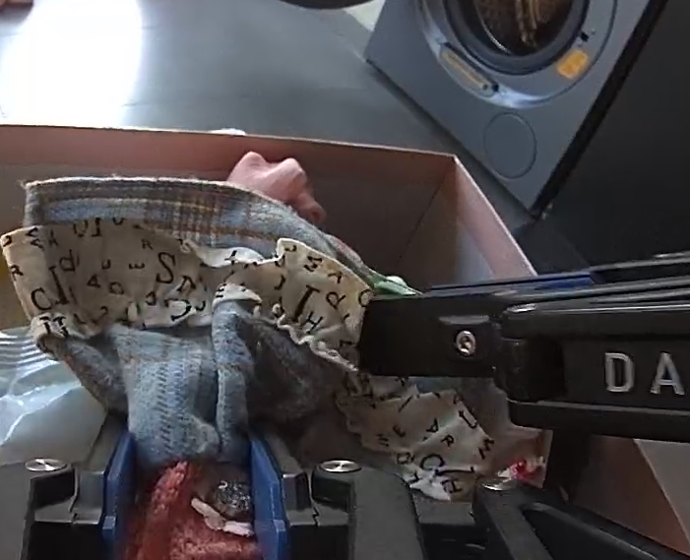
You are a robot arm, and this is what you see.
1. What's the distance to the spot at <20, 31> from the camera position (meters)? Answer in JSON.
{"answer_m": 1.345}
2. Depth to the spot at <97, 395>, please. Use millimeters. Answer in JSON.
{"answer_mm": 122}
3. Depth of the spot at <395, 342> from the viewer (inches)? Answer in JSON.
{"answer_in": 5.8}
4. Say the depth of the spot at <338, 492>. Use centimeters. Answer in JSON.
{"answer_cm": 9.9}
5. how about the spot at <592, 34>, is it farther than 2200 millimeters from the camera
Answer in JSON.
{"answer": false}
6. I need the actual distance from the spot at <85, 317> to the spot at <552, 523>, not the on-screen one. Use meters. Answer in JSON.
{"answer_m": 0.089}
